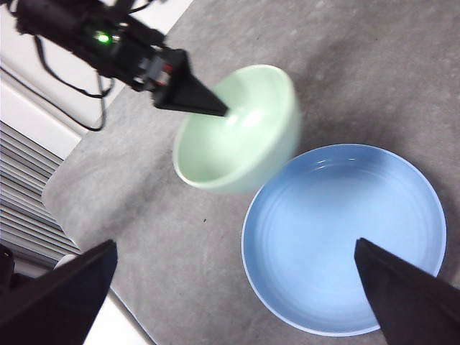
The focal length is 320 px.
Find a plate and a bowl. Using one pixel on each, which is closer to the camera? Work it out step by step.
Plate: pixel (345, 238), depth ≈ 33.1 cm
Bowl: pixel (237, 132), depth ≈ 39.6 cm
Compare the depths: 33.1 < 39.6
Answer: plate
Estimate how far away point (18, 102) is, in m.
1.225
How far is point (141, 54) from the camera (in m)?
0.322
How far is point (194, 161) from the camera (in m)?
0.377
